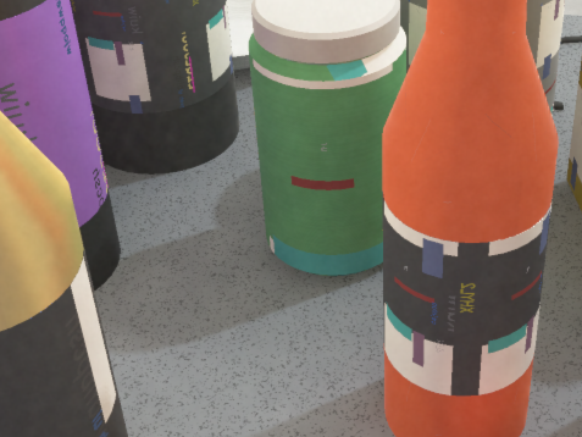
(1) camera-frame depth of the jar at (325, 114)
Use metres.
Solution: 0.451m
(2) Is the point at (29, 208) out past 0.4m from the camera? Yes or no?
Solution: No
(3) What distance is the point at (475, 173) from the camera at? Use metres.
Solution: 0.335m
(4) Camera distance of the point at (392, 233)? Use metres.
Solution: 0.371m
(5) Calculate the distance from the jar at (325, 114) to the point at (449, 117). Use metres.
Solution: 0.125m
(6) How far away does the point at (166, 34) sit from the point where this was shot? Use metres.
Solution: 0.542m
